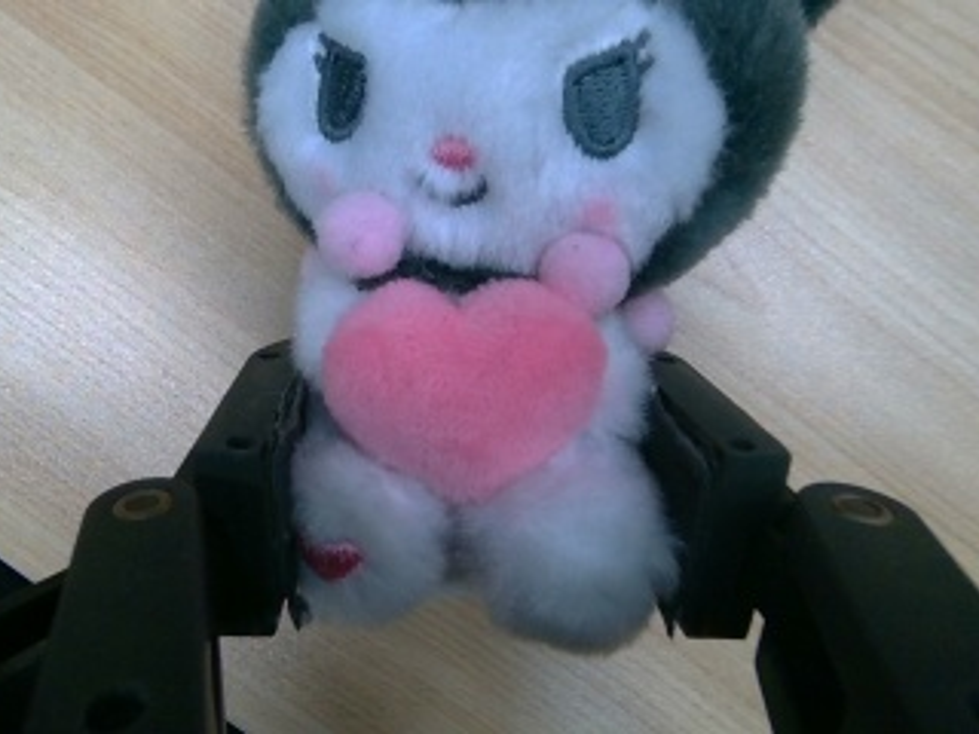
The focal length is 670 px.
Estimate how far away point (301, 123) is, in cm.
6.9
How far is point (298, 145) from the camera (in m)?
0.069
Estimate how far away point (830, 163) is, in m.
0.134
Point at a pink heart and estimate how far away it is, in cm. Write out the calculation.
Pixel: (478, 328)
Opposite edges: (325, 389), (601, 389)
Span in the image = 601 − 325 = 276 px
Physical span ≈ 2.7 cm
Distance = focal length × physical span / span in the image = 670 × 2.7 / 276 = 6.6 cm
